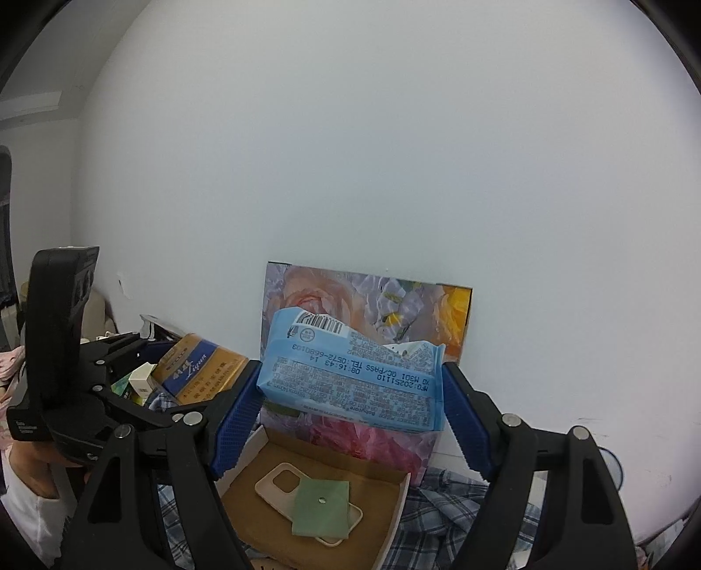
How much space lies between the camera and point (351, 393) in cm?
9.1

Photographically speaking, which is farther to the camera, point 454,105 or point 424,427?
point 454,105

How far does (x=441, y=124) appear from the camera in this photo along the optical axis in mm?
270

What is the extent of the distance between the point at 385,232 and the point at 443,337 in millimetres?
147

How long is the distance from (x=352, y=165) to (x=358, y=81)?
5.30 inches

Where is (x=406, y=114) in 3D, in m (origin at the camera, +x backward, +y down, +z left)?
(-0.283, -0.226, -0.072)

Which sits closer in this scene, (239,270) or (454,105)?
(454,105)

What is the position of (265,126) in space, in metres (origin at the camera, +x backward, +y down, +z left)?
(-0.367, -0.275, 0.139)

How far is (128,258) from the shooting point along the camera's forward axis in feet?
2.29

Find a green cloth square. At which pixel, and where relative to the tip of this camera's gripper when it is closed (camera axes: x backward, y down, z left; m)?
(322, 507), offset (-0.137, 0.239, 0.036)

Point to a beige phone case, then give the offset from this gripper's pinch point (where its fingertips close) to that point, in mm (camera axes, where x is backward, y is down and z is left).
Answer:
(276, 482), offset (-183, 239, 108)

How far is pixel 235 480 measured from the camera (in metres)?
0.30

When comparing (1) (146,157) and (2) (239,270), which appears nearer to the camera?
(2) (239,270)

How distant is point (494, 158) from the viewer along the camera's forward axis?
256mm

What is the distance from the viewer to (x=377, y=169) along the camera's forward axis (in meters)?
0.32

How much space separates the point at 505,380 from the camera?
311mm

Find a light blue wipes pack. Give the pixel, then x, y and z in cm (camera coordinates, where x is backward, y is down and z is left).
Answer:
(350, 377), at (-9.3, 3.0, 0.0)

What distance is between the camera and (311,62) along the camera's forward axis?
309 millimetres

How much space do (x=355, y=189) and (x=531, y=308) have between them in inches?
10.73

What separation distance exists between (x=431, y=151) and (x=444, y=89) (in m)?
0.10
